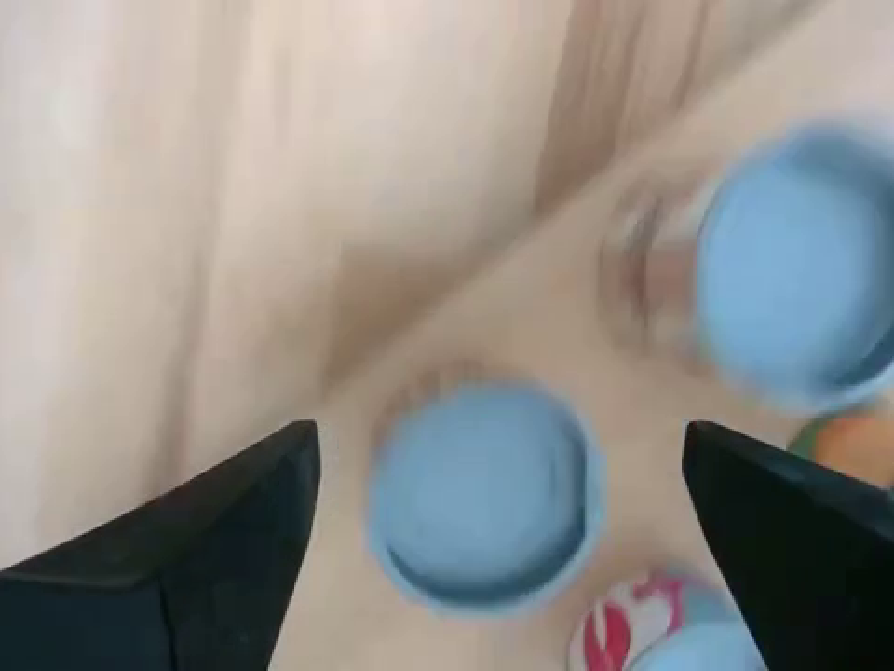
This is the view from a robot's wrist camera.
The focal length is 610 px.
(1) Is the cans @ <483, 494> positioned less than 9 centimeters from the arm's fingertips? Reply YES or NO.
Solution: YES
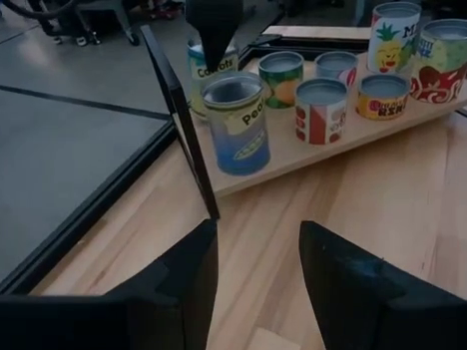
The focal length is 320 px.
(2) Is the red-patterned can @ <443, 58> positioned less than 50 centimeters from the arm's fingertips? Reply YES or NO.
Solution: YES
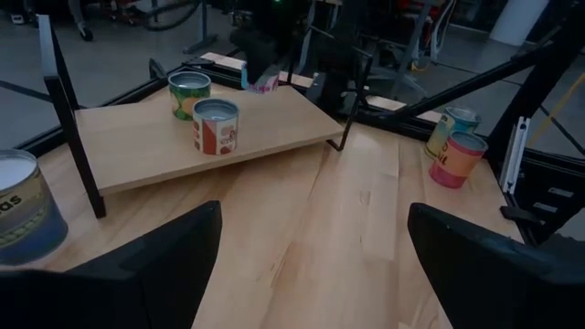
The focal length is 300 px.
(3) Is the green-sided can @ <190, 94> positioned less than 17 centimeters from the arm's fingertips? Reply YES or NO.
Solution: NO
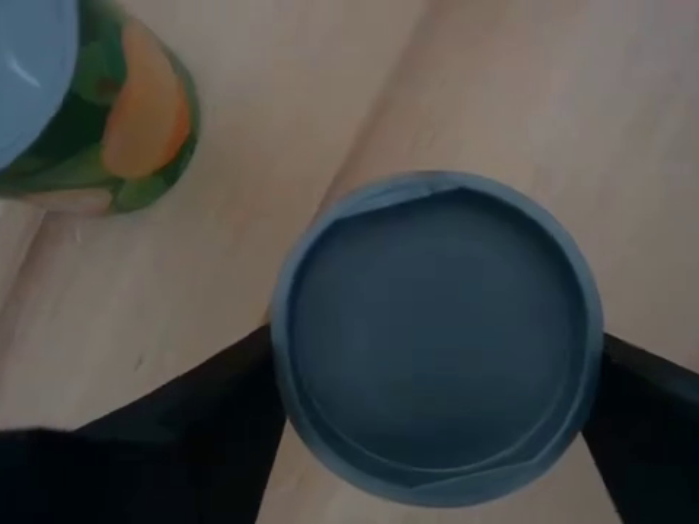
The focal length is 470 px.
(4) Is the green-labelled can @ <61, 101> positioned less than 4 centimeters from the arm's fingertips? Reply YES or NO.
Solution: NO
